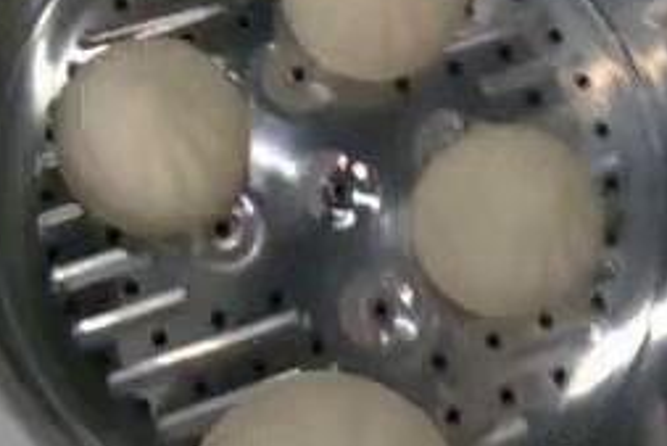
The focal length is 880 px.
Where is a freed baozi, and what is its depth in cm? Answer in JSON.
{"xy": [151, 112], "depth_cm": 29.9}
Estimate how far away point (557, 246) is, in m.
0.313
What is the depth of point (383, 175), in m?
0.350
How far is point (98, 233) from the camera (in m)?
0.344
